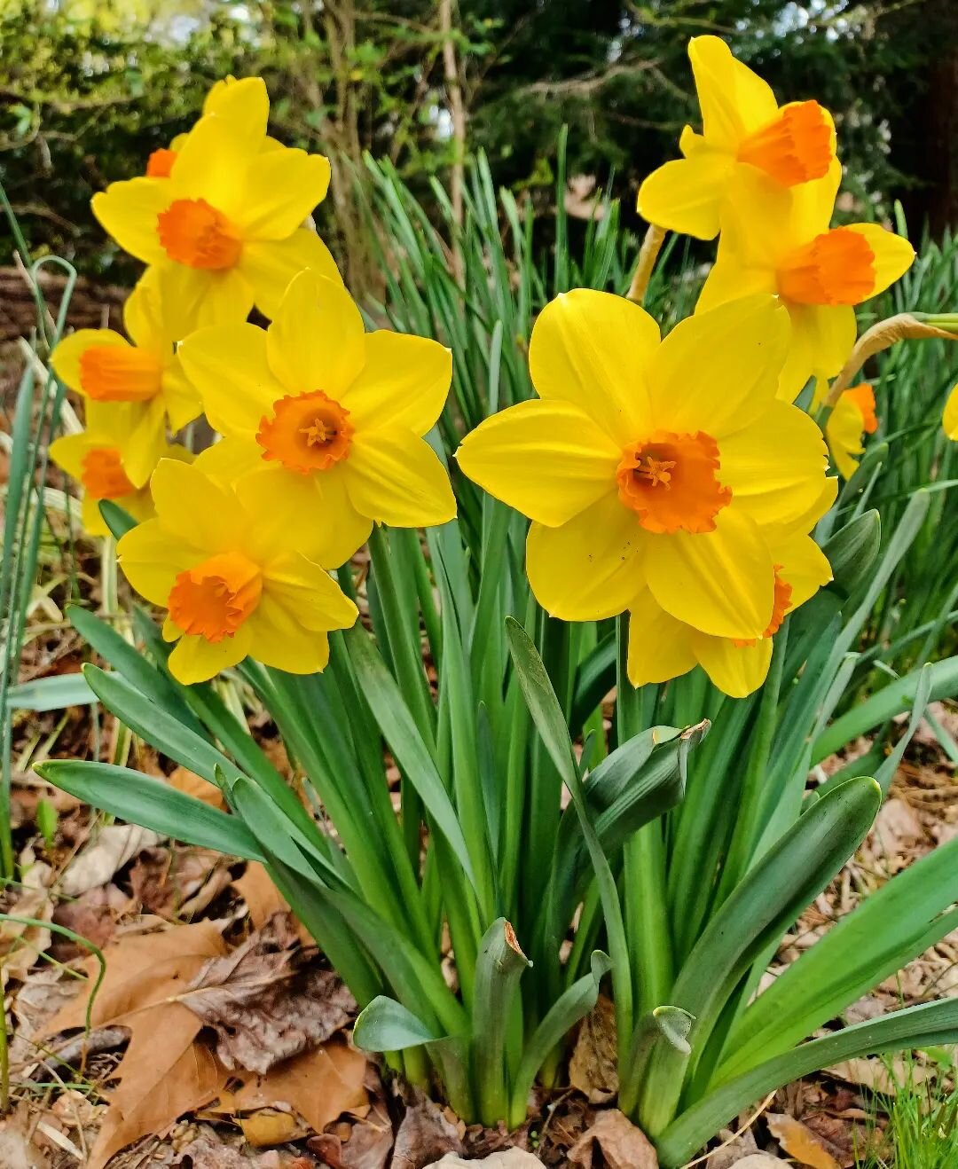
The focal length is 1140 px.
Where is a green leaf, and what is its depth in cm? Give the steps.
Position in the image: (151, 805)
Opposite edges: (39, 764), (261, 852)
Apparent size = √((261 − 39)² + (852 − 764)²) = 239 px
Physical size ≈ 6.8 cm
Depth = focal length × physical size ÷ apparent size = 1140 × 6.8 ÷ 239 = 32.4 cm
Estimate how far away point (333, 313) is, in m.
0.28
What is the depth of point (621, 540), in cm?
26.9
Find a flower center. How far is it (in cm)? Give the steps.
Position in the image: (672, 482)
Opposite edges: (623, 455), (722, 507)
Apparent size = √((722 − 623)² + (507 − 455)²) = 112 px
Physical size ≈ 2.6 cm
Depth = focal length × physical size ÷ apparent size = 1140 × 2.6 ÷ 112 = 26.5 cm
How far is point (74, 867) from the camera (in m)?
0.50
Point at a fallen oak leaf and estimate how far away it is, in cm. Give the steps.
Position in the image: (268, 1000)
Opposite edges: (193, 1011), (345, 988)
Apparent size = √((345 − 193)² + (1011 − 988)²) = 154 px
Physical size ≈ 5.2 cm
Depth = focal length × physical size ÷ apparent size = 1140 × 5.2 ÷ 154 = 38.5 cm
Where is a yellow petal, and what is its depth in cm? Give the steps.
Position in the image: (542, 459)
Opposite edges: (459, 447), (614, 470)
Apparent size = √((614 − 459)² + (470 − 447)²) = 157 px
Physical size ≈ 3.6 cm
Depth = focal length × physical size ÷ apparent size = 1140 × 3.6 ÷ 157 = 26.1 cm
